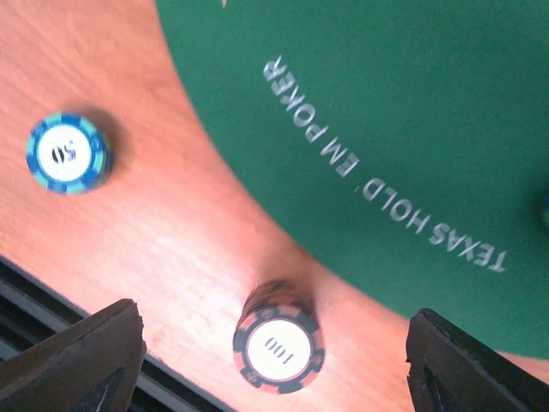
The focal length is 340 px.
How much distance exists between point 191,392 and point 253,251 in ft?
0.29

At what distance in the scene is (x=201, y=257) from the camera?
18.4 centimetres

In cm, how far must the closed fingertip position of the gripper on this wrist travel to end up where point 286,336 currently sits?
5.3

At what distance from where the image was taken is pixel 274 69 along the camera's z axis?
0.18 meters

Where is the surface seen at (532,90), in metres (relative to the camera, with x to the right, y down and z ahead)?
(0.133, -0.060, 0.172)

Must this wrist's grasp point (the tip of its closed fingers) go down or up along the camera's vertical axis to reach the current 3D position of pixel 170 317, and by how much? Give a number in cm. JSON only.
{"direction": "down", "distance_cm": 2.8}

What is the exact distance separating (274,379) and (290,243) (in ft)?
0.22

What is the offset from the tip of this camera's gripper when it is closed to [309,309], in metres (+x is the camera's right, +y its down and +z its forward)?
(0.015, 0.015, 0.063)

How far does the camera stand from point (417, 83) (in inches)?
6.85

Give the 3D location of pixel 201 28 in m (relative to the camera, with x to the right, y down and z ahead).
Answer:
(-0.039, -0.093, 0.176)

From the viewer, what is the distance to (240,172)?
0.589 ft

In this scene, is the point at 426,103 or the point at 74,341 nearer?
the point at 74,341

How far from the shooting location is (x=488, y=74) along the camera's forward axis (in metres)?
0.17

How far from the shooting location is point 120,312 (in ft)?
0.26

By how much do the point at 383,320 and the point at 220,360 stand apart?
93 millimetres

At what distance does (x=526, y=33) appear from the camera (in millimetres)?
171

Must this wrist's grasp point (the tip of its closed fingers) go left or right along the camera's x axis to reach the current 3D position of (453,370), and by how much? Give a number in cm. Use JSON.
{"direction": "right", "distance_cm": 3.6}

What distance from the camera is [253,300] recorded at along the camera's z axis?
165 millimetres

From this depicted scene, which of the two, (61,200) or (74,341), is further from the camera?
(61,200)

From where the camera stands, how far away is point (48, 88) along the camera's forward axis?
0.597 ft

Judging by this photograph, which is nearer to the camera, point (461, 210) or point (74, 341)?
point (74, 341)

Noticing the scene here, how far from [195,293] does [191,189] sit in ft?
0.19

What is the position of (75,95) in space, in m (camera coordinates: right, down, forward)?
(-0.109, -0.060, 0.182)

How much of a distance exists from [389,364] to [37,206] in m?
0.21

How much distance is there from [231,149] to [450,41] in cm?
12.7
